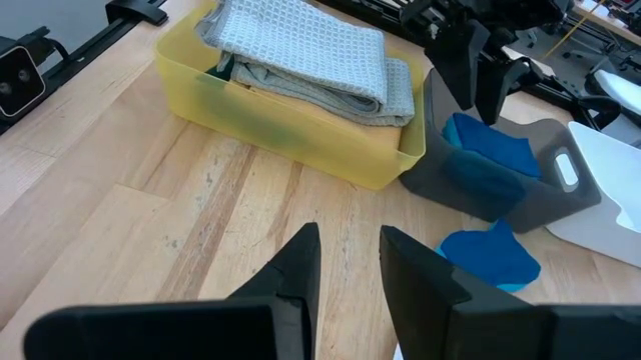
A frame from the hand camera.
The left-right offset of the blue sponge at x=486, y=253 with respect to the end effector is 6.0 inches right.
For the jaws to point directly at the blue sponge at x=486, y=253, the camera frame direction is down.
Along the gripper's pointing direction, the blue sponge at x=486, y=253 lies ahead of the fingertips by 7.1 inches.
